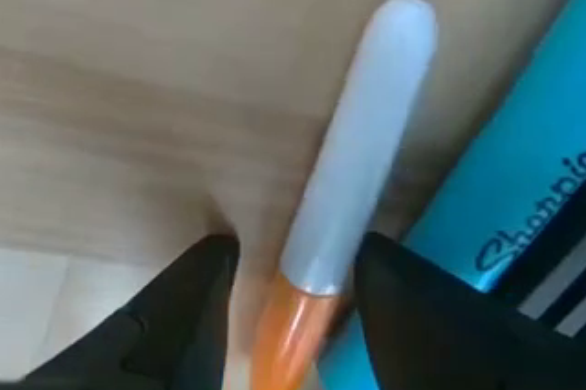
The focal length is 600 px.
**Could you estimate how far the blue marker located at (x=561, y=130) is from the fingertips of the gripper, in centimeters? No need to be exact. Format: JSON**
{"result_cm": 5}

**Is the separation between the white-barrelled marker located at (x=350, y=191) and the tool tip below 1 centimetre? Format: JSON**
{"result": false}

